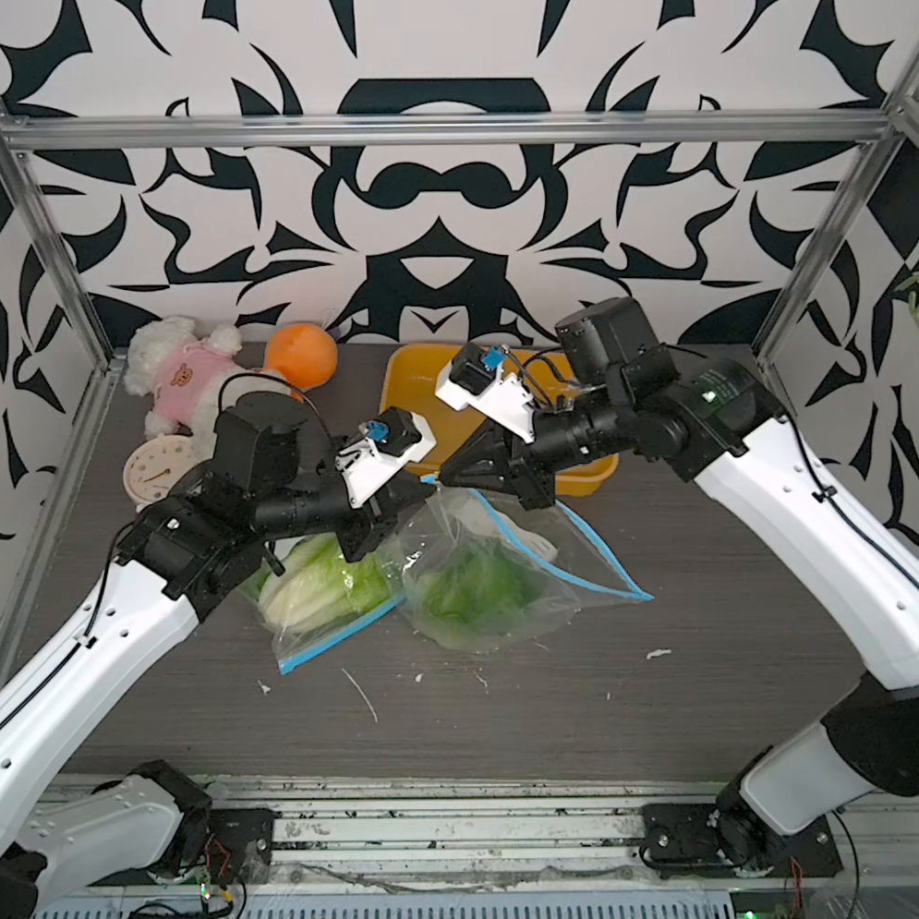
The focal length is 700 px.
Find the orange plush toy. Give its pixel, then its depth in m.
(304, 354), 1.122 m
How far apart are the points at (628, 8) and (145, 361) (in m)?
0.824
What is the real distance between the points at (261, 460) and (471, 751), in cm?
49.1
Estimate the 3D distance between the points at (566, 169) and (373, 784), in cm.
86.6
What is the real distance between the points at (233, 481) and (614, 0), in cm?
74.9
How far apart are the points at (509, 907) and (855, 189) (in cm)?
104.7
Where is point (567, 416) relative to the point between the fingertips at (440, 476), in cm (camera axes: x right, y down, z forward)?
10.2, -5.6, -7.9
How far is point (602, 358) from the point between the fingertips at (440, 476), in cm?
19.4
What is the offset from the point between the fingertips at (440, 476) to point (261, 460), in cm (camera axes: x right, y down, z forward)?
-14.1, -2.2, -13.5
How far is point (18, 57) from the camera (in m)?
0.891
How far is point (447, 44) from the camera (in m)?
0.890
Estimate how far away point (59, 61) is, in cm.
88.5
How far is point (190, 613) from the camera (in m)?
0.492
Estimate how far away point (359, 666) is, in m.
0.875
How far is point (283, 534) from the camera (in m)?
0.579
